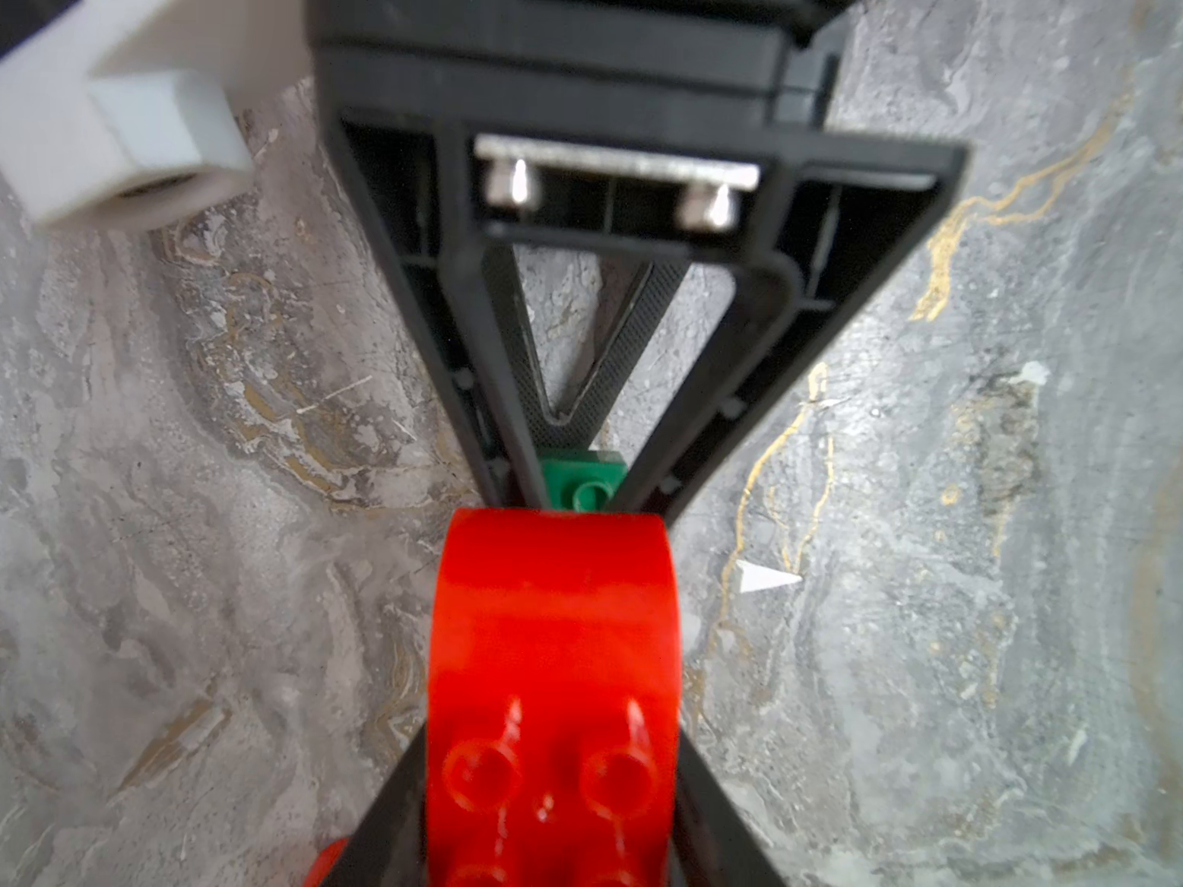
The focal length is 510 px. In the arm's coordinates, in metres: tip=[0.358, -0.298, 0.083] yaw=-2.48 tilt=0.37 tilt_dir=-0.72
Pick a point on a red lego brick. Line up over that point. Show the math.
Red lego brick: pixel (553, 641)
Going straight down, the gripper lands at: (548, 732)
Error right in the picture ≈ 0.002 m
Error up in the picture ≈ 0.027 m
Picture right, in the arm's axes = (cos(yaw), sin(yaw)) = (cos(-2.48), sin(-2.48)) = (-0.789, -0.614)
Picture up, in the arm's axes = (-sin(yaw), cos(yaw)) = (0.614, -0.789)
Move = error right · picture right + error up · picture up = 0.002 · (-0.789, -0.614) + 0.027 · (0.614, -0.789) = (0.015, -0.023) m
New position = tip + move = (0.358, -0.298) + (0.015, -0.023) = (0.373, -0.321) m
Distance to move = √(0.015² + (-0.023)²) = 0.027 m
Already lined up (within 0.02 m)? 0.027 ≥ 0.02, so no
